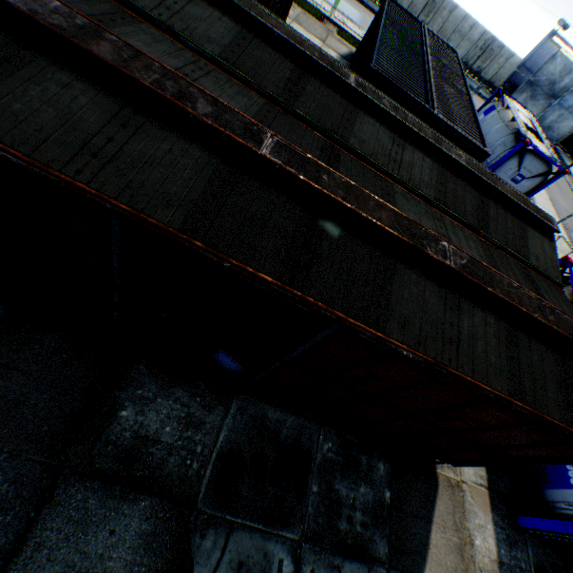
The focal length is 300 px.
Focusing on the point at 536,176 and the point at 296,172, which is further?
the point at 536,176

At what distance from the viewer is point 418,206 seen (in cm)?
534

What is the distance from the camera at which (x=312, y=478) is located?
5860 millimetres

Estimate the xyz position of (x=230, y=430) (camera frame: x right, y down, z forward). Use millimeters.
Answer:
(-1035, 2670, 5636)

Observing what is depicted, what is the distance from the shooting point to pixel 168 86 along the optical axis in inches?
136

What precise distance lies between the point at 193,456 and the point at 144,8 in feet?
23.7

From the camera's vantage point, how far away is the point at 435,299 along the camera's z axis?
4107 millimetres

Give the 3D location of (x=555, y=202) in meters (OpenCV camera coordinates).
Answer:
(20.93, -6.50, 23.59)

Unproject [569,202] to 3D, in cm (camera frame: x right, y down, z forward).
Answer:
(2386, -704, 2553)

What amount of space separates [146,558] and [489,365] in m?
5.51

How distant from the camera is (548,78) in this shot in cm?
3011

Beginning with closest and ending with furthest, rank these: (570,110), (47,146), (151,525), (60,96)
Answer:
(47,146), (60,96), (151,525), (570,110)

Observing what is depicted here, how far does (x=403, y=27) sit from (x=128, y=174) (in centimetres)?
1874

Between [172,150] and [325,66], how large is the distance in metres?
4.14

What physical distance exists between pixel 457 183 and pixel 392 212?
320cm

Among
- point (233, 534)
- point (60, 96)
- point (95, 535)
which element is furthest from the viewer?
point (233, 534)

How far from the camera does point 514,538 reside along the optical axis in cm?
719

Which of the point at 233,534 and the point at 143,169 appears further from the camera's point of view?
the point at 233,534

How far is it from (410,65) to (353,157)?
34.7 feet

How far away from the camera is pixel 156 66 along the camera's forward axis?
352cm

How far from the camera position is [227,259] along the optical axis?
310cm

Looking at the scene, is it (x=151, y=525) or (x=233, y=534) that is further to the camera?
(x=233, y=534)

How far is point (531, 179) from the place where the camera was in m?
15.7
